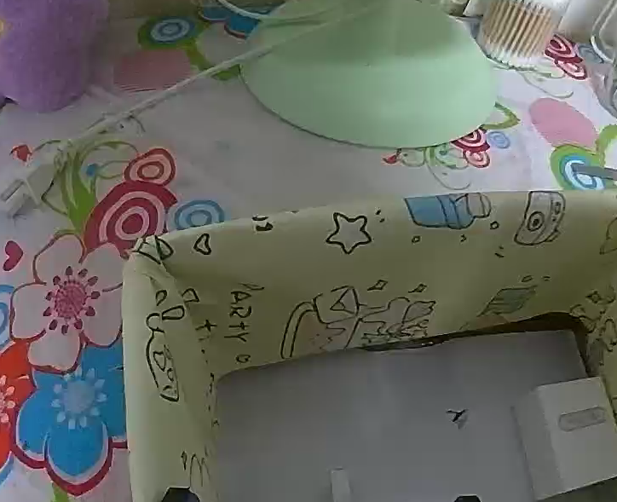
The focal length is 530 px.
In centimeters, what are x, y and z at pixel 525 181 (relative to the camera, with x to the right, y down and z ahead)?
(13.3, -4.8, 30.4)

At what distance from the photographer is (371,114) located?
30.7 centimetres

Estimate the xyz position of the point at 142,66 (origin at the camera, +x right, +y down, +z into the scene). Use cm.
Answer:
(-11.7, -13.7, 34.8)

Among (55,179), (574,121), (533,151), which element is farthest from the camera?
(574,121)

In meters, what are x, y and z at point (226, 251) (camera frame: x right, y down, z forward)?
(-0.024, 0.000, 0.150)

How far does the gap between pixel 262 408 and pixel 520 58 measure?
1.086 ft

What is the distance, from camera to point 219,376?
205 mm

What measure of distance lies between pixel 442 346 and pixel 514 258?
0.07 m

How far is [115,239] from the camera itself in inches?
10.36

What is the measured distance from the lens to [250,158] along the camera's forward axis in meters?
0.30

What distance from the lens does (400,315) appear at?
0.19 meters

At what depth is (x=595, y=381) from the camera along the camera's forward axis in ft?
0.65

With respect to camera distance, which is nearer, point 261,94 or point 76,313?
point 76,313

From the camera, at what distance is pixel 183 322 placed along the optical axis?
15.8cm

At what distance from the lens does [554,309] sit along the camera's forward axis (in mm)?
217

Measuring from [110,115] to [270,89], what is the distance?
0.10 m

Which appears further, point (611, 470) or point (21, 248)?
point (21, 248)

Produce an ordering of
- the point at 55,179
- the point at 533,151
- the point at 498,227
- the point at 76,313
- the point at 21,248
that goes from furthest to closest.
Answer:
the point at 533,151 > the point at 55,179 > the point at 21,248 > the point at 76,313 > the point at 498,227

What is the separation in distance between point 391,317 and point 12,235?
0.701 ft

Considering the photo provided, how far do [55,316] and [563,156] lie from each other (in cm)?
32.2

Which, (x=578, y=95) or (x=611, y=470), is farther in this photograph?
(x=578, y=95)

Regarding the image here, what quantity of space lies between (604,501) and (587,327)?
8.1cm

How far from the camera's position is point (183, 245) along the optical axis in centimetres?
14.6
